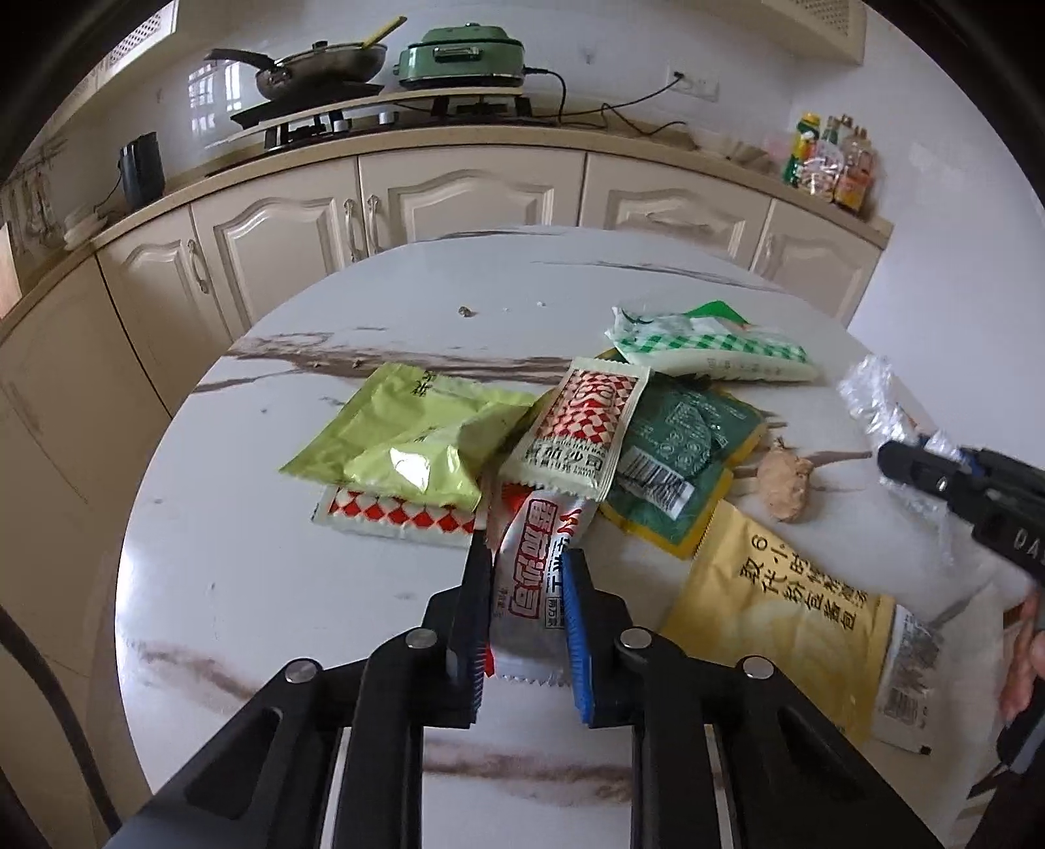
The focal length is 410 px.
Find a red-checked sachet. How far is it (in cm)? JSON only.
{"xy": [582, 425], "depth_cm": 15.5}
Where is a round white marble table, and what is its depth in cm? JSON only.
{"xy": [262, 588], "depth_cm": 11.7}
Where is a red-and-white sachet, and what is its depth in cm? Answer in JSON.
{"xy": [533, 588], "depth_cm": 11.4}
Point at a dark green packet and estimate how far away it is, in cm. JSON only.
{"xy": [680, 458], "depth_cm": 15.9}
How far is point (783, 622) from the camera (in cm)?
11.4
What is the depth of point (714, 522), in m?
0.139
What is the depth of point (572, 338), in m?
0.222
